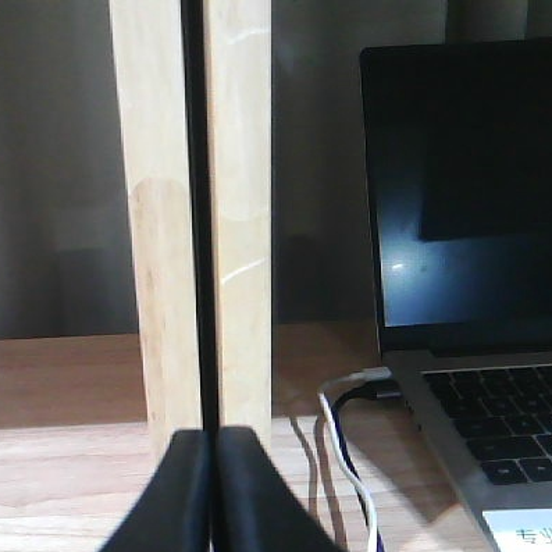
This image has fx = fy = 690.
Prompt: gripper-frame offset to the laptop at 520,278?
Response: 21.3 cm right, 8.6 cm down, 33.3 cm forward

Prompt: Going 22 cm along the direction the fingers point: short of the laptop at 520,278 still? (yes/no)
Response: Yes

